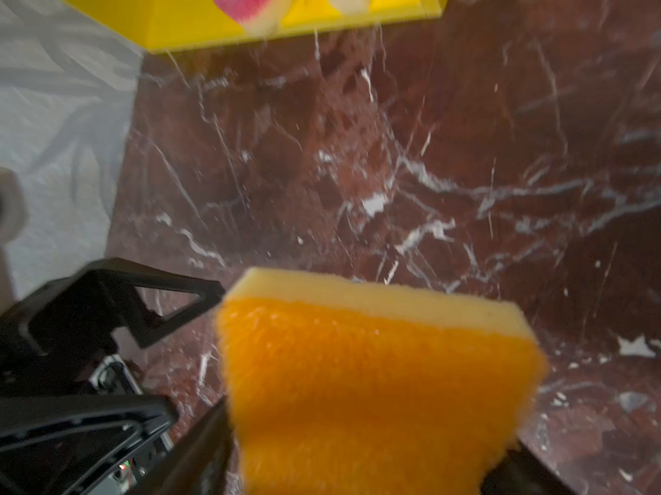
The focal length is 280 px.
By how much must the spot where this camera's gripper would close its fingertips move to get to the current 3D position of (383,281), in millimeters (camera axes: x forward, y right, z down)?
(107, 35, -28)

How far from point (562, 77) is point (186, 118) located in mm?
422

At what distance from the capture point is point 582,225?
0.445ft

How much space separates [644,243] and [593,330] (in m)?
0.044

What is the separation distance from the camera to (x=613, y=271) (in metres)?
0.127

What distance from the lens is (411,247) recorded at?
0.190 meters

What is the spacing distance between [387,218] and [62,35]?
64.1cm

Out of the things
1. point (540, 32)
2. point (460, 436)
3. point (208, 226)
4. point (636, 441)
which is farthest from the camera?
point (208, 226)

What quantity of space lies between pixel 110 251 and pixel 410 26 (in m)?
0.600

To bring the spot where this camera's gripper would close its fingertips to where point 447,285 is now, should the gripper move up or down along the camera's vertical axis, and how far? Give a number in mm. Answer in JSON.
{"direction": "up", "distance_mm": 28}

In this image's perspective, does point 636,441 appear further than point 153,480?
Yes

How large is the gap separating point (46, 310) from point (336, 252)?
0.574ft

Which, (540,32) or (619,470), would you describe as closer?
(619,470)

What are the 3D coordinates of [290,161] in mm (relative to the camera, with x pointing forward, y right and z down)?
(268, -37, -76)

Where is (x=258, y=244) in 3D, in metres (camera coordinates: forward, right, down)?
(0.288, -0.072, -0.002)

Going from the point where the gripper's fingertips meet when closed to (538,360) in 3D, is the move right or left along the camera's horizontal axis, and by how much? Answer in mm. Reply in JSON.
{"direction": "right", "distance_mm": 37}

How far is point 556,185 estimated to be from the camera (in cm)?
14.3

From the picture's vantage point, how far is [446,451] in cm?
6.3

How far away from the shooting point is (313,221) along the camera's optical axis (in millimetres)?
246

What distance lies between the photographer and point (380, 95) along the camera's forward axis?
214 mm

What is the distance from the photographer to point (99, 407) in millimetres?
116

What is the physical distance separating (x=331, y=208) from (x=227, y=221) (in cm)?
14.7

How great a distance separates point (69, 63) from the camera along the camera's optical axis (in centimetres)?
50.4

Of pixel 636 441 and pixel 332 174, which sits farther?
pixel 332 174

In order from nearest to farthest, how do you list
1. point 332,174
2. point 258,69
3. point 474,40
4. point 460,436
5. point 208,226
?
1. point 460,436
2. point 474,40
3. point 332,174
4. point 258,69
5. point 208,226

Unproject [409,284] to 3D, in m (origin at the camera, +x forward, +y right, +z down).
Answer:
(0.189, 0.054, 0.024)

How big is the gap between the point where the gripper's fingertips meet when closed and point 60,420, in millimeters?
107
